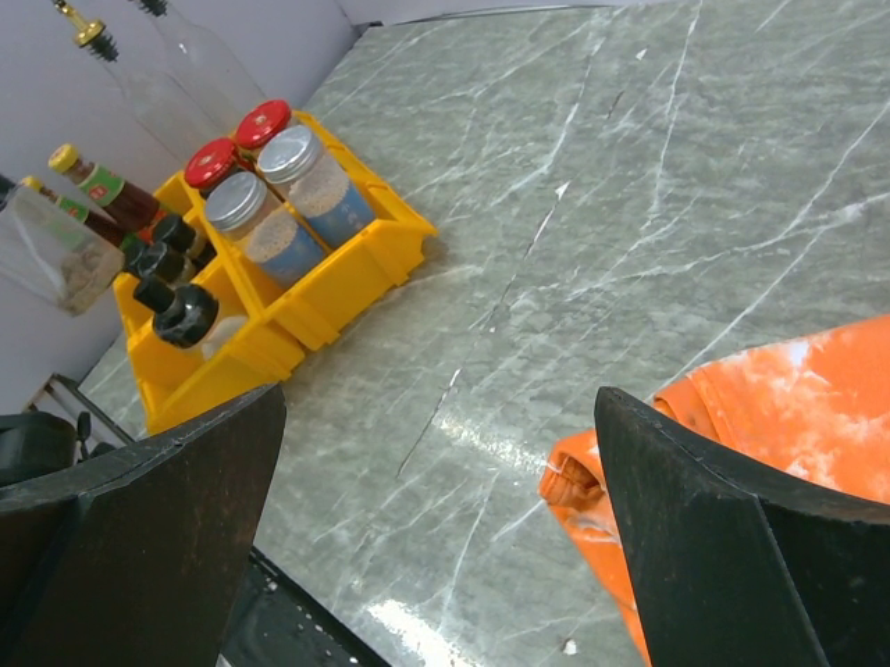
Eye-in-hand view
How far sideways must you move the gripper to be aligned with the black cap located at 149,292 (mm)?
Left: 253mm
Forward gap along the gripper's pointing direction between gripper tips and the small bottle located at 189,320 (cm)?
22.4cm
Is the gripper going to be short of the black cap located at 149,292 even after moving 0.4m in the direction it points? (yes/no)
No
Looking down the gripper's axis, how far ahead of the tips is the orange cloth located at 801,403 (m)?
0.087m
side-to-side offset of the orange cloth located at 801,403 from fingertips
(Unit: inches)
Right: 8.0in
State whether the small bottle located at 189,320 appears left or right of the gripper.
Left
